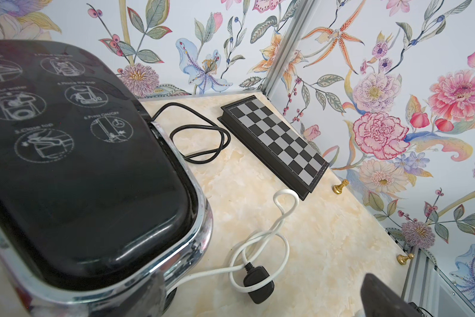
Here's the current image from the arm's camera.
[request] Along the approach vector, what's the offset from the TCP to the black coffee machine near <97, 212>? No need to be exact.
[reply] 2cm.
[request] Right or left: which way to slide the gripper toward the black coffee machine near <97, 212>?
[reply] Left.
